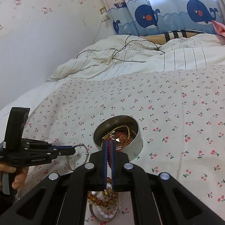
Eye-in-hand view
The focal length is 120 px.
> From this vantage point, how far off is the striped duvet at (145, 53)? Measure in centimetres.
Maybe 67.0 cm.
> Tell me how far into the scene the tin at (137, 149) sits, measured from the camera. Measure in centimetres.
Approximately 20.8 cm.
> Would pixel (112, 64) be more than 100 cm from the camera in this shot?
No.
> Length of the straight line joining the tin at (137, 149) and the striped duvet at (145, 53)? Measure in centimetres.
It comes to 67.6 cm.
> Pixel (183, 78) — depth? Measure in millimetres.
Somewhere near 327 mm.
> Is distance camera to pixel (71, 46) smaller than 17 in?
No.
